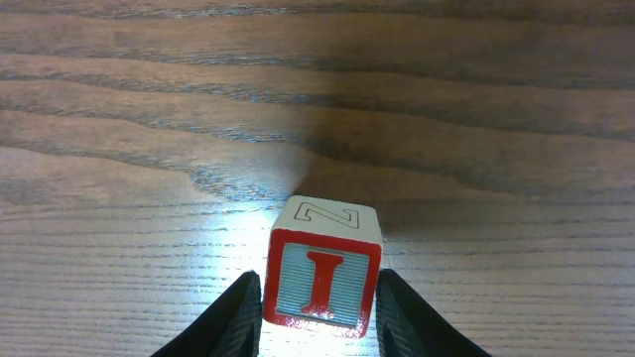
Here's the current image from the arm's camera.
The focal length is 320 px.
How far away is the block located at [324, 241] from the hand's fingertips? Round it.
2 centimeters.
